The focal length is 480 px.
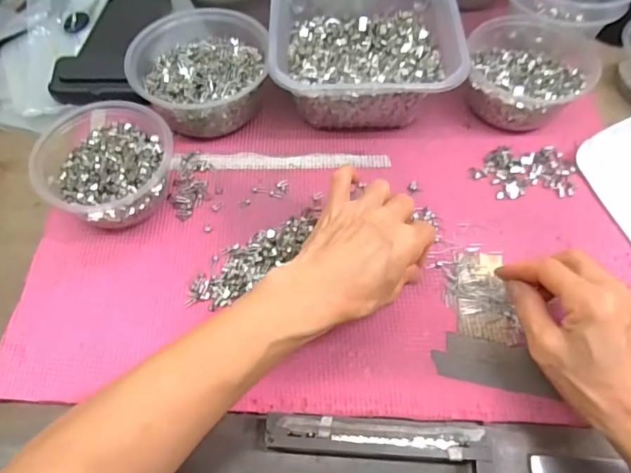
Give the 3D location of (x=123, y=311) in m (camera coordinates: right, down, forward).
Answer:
(-0.157, 0.061, 0.379)

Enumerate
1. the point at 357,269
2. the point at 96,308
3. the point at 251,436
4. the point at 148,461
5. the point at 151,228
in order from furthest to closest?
the point at 151,228 → the point at 96,308 → the point at 251,436 → the point at 357,269 → the point at 148,461

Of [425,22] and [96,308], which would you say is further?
[425,22]

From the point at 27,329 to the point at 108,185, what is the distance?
132 millimetres

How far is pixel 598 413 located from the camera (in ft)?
0.95

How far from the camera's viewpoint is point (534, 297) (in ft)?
1.12

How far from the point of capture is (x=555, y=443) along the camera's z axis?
13.73 inches

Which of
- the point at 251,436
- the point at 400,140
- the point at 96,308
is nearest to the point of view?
the point at 251,436

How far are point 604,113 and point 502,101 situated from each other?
14.2 cm

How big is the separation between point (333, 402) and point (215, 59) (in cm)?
32.4

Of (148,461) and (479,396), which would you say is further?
(479,396)

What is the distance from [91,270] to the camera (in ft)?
1.31

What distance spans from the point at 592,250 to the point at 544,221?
0.142 feet

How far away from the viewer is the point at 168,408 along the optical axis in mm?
260

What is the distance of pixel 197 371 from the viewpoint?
0.27 metres

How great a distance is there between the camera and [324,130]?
478mm

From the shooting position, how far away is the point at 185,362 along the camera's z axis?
0.27 m

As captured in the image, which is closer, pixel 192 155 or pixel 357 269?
pixel 357 269

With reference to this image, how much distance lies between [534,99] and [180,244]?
34.2cm

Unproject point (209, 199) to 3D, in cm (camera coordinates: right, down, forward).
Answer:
(-9.9, -3.5, 43.5)

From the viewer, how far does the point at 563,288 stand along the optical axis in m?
0.32

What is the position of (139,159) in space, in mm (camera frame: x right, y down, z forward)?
(-153, -67, 402)

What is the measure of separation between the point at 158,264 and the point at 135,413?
0.17 meters
